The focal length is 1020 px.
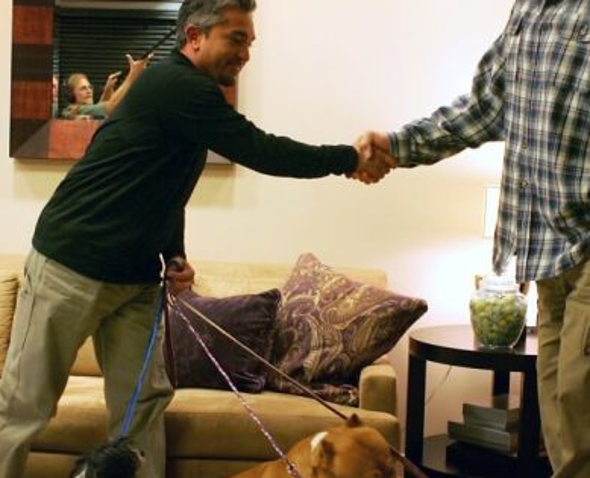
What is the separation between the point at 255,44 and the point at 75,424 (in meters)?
1.68

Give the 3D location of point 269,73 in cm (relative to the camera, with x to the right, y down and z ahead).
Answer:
(-10, -63, 391)

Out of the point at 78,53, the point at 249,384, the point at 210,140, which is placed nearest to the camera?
the point at 210,140

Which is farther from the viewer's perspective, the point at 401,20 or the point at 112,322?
the point at 401,20

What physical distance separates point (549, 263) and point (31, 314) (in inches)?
50.8

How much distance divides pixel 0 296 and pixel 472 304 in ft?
5.28

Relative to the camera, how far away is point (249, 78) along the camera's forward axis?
3.91m

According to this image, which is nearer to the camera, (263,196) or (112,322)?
(112,322)

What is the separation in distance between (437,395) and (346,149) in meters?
1.54

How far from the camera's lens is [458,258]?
3.94 metres

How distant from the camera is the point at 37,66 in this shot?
3873 mm

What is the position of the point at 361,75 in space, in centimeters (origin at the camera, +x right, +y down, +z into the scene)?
(25, -62, 391)

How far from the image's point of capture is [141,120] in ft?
8.25

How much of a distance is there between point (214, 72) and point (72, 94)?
1.44 m

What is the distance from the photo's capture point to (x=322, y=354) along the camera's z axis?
127 inches

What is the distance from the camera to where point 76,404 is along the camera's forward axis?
296 centimetres

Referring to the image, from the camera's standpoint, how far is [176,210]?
263 cm

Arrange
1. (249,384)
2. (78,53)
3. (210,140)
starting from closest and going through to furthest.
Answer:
(210,140)
(249,384)
(78,53)

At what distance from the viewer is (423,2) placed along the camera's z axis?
12.8ft

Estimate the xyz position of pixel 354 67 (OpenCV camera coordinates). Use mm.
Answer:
(223, -650, 3915)

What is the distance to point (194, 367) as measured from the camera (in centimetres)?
320

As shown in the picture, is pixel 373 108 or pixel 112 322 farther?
pixel 373 108

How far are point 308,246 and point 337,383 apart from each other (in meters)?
0.83
